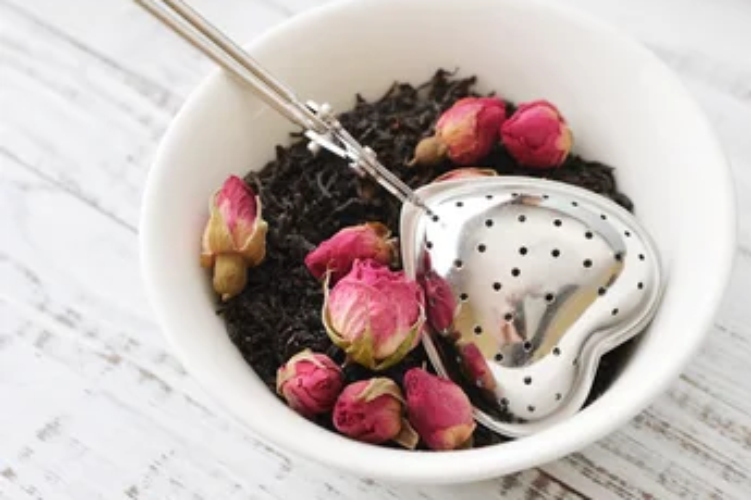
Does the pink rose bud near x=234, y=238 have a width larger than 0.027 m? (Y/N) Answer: N.
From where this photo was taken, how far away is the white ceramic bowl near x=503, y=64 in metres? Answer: Around 0.458 m.
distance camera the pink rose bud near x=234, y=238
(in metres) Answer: Around 0.424 m.
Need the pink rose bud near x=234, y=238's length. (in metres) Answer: Around 0.023 m.
